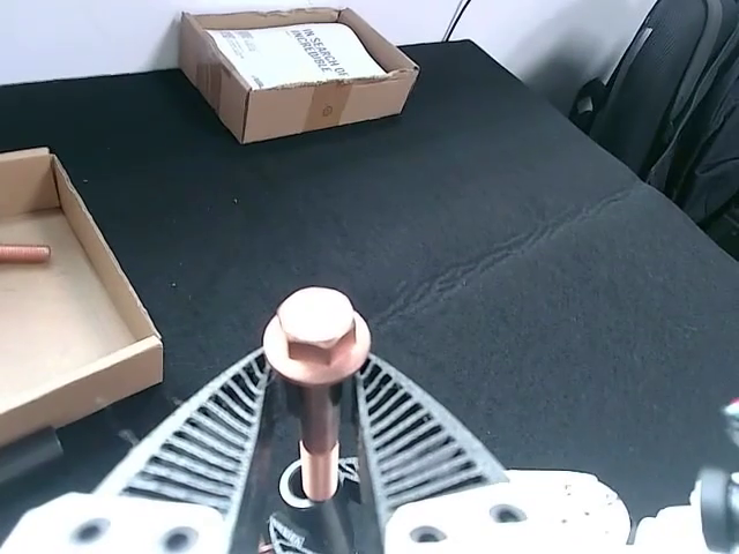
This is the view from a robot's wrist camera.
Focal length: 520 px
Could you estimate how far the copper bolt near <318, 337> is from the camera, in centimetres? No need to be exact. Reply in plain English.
The copper bolt near <318, 337> sits 10 cm from the camera.

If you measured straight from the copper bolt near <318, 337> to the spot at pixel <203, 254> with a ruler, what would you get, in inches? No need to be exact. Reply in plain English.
Taking depth into account, the copper bolt near <318, 337> and the spot at pixel <203, 254> are 10 in apart.

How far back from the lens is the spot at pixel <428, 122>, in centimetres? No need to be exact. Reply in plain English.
Along the camera's viewing axis, the spot at pixel <428, 122> is 55 cm out.

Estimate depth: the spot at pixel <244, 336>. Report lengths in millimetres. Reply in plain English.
Seen from the camera, the spot at pixel <244, 336> lies at a depth of 313 mm.

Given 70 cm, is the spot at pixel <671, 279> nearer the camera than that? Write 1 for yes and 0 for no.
1

